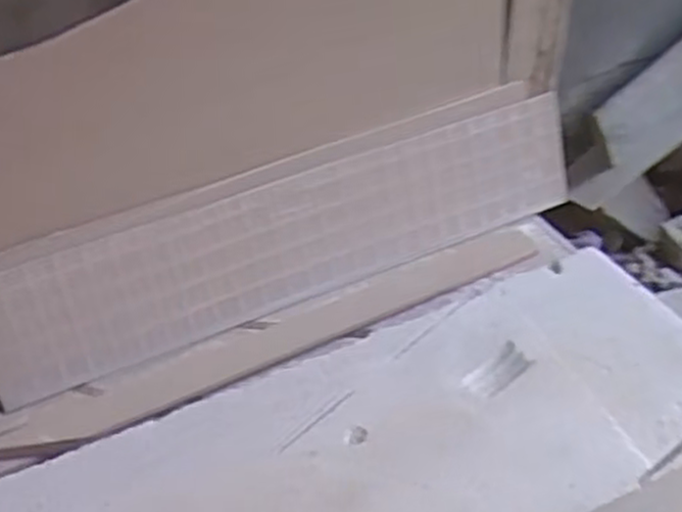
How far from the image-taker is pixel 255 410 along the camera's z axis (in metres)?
0.57

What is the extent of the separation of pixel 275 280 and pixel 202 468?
0.23 m

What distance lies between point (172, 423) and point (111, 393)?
13.0 cm

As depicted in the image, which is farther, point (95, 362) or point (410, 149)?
point (410, 149)

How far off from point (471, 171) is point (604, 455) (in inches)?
12.79

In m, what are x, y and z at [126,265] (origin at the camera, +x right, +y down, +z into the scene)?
(-0.187, 0.008, 0.665)

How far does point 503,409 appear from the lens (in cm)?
57.3

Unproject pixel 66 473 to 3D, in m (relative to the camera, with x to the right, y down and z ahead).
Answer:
(-0.190, 0.151, 0.528)

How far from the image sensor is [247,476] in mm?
531

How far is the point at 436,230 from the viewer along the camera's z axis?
78.4 cm

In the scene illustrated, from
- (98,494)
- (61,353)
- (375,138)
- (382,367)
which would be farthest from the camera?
(375,138)

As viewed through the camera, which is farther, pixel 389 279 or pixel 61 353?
pixel 389 279

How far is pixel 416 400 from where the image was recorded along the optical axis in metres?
0.57

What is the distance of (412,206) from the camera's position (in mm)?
769

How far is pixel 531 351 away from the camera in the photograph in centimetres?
60.8

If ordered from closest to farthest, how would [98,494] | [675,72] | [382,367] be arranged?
[98,494], [382,367], [675,72]

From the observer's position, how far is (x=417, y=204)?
2.525 ft

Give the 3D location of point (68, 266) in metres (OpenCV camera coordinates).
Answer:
(-0.231, 0.009, 0.644)

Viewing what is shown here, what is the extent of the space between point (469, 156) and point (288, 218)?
0.19m

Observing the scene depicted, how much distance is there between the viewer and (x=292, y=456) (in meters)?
0.54

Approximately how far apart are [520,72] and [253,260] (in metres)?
0.35

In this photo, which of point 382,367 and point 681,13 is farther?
point 681,13

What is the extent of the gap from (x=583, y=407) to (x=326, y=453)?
184 mm
